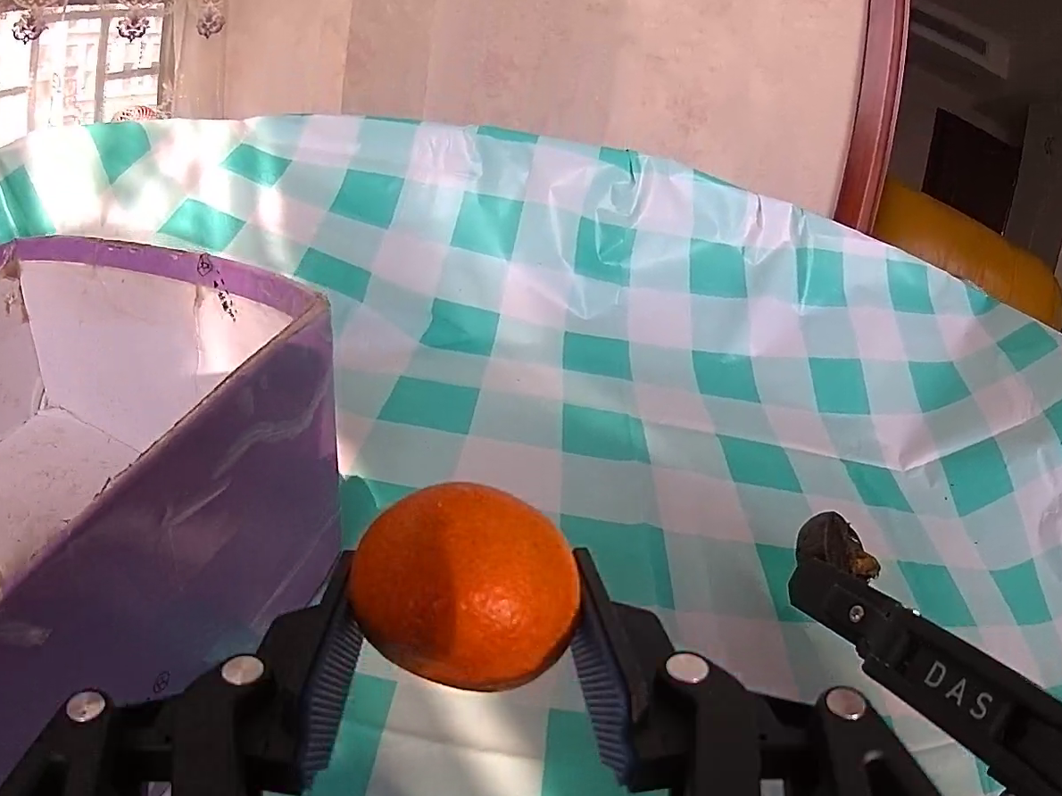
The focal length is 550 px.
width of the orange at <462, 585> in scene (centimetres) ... 4
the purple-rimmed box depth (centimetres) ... 27
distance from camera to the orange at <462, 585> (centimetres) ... 9
